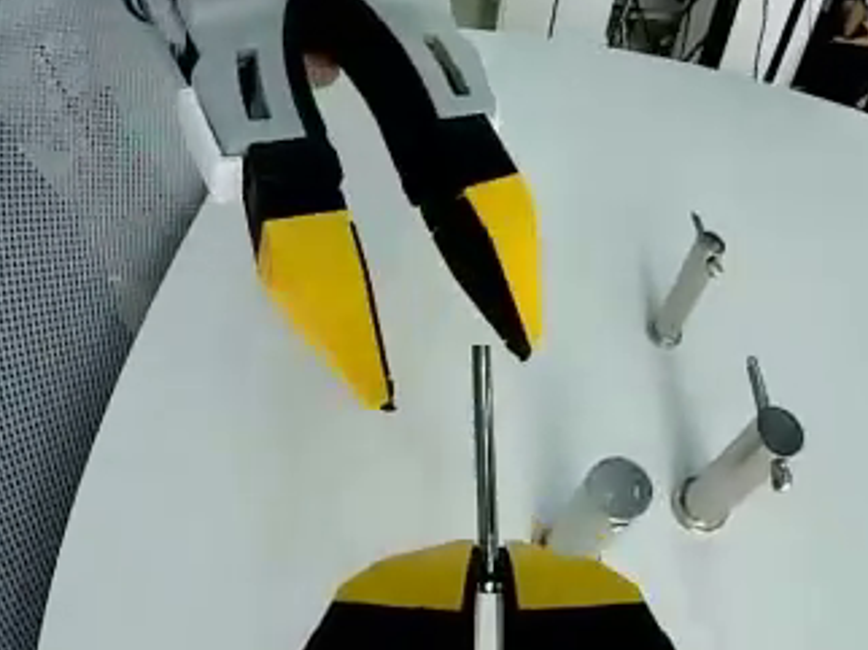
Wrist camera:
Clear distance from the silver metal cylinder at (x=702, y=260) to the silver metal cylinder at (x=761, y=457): 50 millimetres
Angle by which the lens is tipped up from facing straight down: 39 degrees
